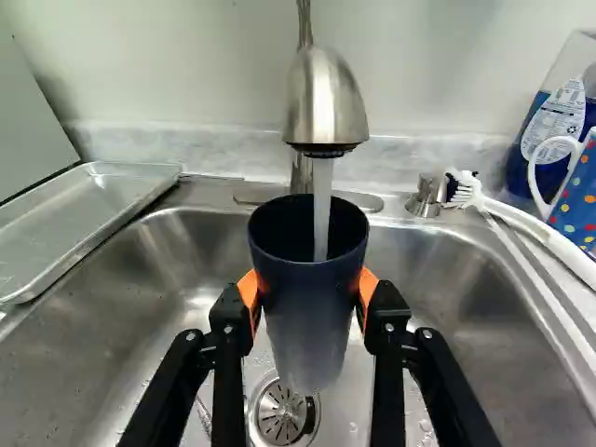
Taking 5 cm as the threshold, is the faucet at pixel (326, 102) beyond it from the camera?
yes
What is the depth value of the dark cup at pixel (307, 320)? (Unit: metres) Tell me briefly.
From the viewpoint of this photo, the dark cup at pixel (307, 320) is 0.132 m away.
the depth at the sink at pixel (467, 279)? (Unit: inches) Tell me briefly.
The distance between the lens and the sink at pixel (467, 279) is 12.8 in.
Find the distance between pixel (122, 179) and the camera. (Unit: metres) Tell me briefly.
Relative to the camera, pixel (122, 179) sits at a depth of 0.454 m.
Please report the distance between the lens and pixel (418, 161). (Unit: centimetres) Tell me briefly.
Along the camera's viewing axis, pixel (418, 161) is 39.9 cm out.
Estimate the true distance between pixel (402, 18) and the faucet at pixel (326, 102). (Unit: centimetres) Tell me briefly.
The faucet at pixel (326, 102) lies at a distance from pixel (402, 18) of about 32.7 cm.
